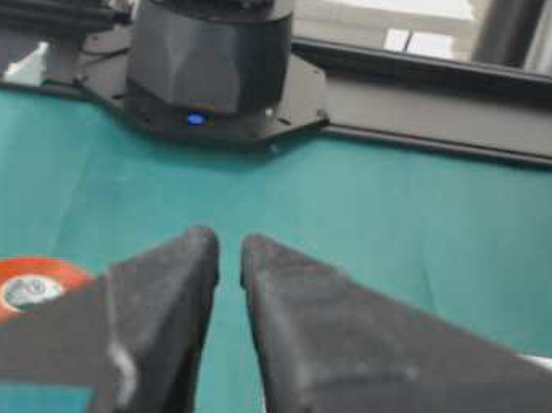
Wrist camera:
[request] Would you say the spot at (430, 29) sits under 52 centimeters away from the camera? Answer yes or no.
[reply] no
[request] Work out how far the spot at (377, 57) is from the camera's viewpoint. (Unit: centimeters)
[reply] approximately 96.6 centimeters
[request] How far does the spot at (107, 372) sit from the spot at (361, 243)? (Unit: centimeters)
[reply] approximately 62.7 centimeters
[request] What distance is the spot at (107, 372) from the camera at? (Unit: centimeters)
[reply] approximately 9.2 centimeters
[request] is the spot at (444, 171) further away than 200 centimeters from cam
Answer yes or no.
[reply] no
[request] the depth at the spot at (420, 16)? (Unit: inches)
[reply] approximately 47.0 inches
